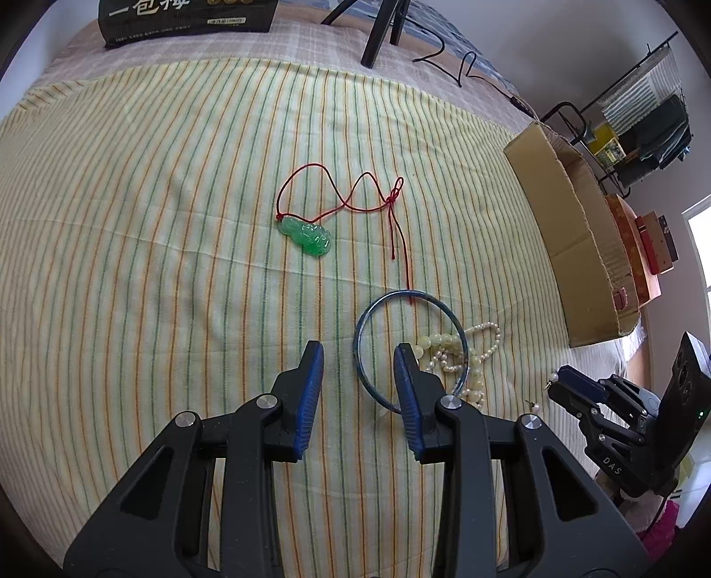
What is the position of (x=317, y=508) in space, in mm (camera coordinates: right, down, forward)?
(-20, 114, 101)

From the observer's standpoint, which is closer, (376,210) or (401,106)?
(376,210)

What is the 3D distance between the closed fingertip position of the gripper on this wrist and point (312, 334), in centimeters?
2.3

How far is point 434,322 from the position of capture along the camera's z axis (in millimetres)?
158

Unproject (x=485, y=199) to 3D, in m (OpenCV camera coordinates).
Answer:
(0.115, -0.072, 0.218)

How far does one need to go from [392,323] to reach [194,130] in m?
0.177

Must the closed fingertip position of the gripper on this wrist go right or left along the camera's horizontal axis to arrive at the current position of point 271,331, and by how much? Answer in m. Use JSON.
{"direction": "left", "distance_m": 0.040}

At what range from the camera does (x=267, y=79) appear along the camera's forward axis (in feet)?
0.580

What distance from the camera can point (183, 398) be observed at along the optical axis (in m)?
0.098

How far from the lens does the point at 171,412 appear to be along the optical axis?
9.3 cm

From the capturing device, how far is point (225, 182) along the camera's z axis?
0.136m

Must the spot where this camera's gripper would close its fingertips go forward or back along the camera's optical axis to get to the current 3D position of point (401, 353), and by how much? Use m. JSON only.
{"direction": "back", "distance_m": 0.022}

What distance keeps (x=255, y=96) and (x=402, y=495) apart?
28.5 centimetres

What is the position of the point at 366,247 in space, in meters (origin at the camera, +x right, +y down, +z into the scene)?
(0.006, -0.019, 0.156)

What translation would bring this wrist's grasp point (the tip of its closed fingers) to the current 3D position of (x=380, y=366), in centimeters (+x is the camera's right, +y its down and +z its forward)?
(1.3, 1.0, 0.7)

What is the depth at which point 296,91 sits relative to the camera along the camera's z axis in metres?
0.182

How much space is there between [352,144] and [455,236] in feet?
0.328

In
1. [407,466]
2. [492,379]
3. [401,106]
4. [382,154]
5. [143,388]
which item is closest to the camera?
[143,388]

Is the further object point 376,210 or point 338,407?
point 376,210

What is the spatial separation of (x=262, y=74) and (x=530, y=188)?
0.968 feet

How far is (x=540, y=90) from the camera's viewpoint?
129.5 centimetres

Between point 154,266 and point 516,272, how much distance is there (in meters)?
0.253

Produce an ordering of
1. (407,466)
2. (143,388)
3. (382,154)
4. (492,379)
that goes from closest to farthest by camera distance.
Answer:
(143,388)
(407,466)
(492,379)
(382,154)

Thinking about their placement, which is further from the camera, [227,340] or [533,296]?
[533,296]

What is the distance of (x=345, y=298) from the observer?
143 millimetres

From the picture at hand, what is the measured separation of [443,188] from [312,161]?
0.341 ft

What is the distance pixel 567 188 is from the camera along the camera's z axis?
0.201 m
